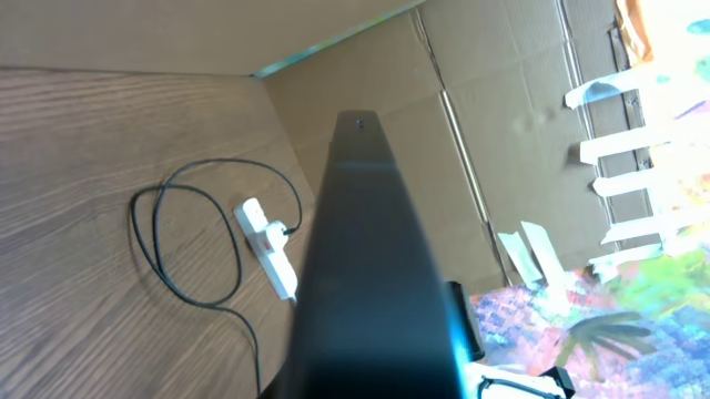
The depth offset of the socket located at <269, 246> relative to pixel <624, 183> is -282 mm.
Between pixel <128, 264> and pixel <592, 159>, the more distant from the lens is pixel <592, 159>.
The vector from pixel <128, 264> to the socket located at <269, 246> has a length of 256 mm.
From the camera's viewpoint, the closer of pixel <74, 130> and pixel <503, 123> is pixel <74, 130>.
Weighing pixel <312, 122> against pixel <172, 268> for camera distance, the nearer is pixel <172, 268>.
